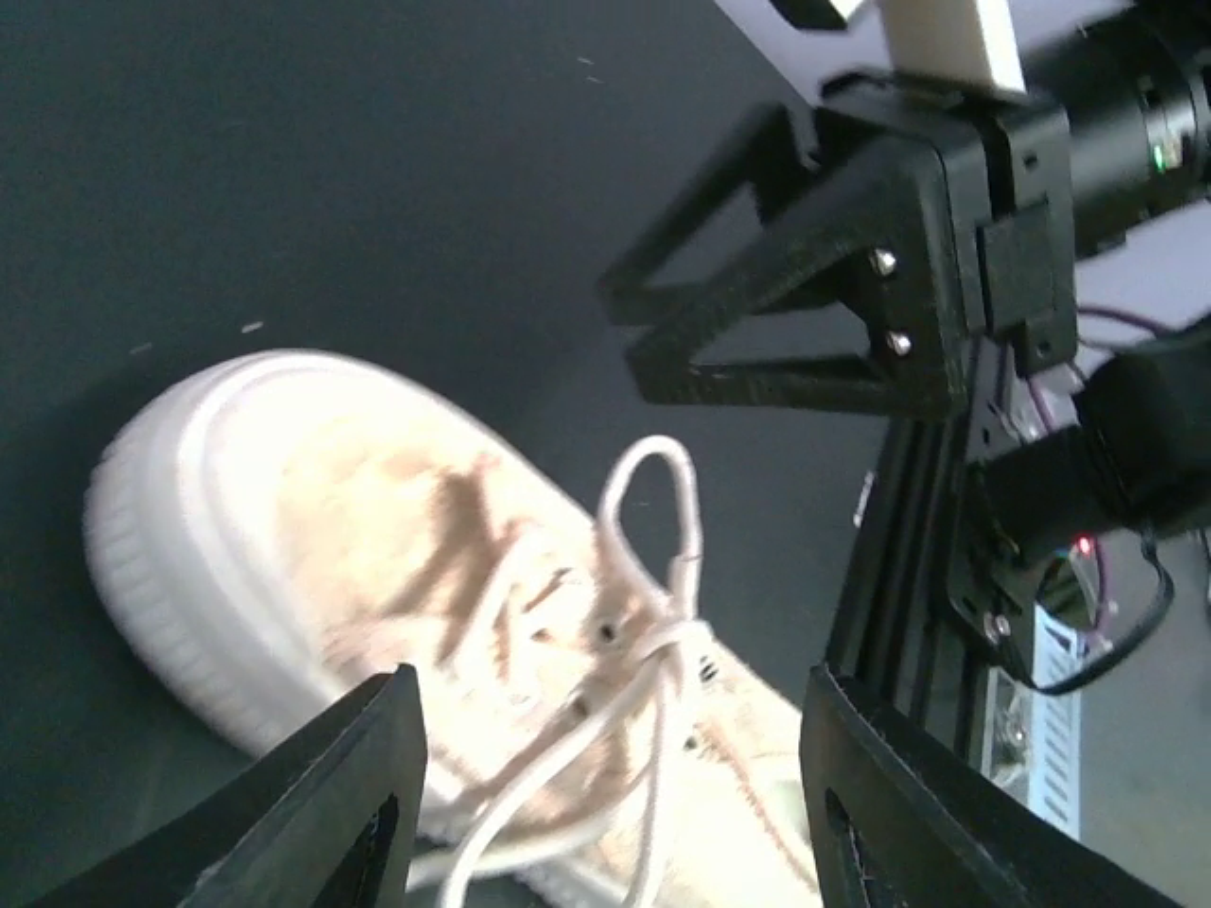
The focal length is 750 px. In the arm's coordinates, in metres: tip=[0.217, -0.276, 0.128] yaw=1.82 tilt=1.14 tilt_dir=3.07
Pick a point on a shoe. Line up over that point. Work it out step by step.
Shoe: at (305, 524)
Going straight down, the gripper lands at: (338, 825)
Gap right in the image ≈ -0.032 m
Gap up in the image ≈ 0.053 m
Image right, in the arm's axes = (cos(yaw), sin(yaw)) = (cos(1.82), sin(1.82)) = (-0.247, 0.969)
Image up, in the arm's axes = (-sin(yaw), cos(yaw)) = (-0.969, -0.247)
Move = gap right × image right + gap up × image up = -0.032 × (-0.247, 0.969) + 0.053 × (-0.969, -0.247) = (-0.043, -0.044) m
New position = tip + move = (0.217, -0.276) + (-0.043, -0.044) = (0.174, -0.320) m
Distance to move = √((-0.043)² + (-0.044)²) = 0.062 m
Lined up already (within 0.02 m)? 0.062 ≥ 0.02, so no
